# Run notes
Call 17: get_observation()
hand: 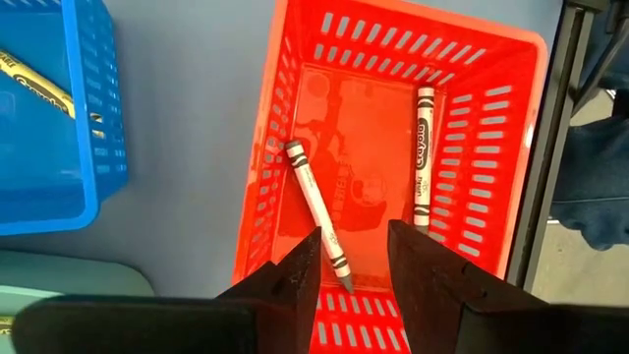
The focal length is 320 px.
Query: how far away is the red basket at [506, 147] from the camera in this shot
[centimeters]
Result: Its depth is about 14.2cm.
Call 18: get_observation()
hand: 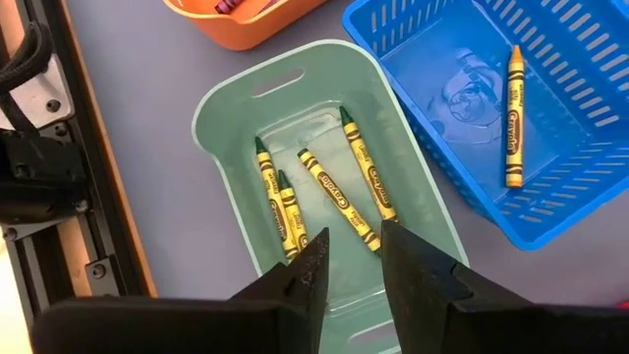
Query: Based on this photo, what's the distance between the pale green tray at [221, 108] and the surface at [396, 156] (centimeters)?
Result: Straight line: 10.2cm.
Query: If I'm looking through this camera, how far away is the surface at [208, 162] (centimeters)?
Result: Roughly 22.8cm from the viewpoint.
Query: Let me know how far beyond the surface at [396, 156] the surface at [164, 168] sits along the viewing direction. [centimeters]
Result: About 5.2cm further away.
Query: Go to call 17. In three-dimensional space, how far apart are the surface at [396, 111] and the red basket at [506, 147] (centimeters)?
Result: ~6.2cm
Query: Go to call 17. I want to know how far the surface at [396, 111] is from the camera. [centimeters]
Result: 18.2cm, roughly.
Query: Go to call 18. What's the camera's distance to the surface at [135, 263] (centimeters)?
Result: That's 22.1cm.
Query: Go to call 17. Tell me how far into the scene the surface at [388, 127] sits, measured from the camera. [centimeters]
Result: Its depth is about 18.2cm.
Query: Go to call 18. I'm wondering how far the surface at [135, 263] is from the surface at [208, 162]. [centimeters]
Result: My estimate is 8.6cm.
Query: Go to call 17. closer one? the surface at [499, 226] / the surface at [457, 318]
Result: It's the surface at [457, 318].
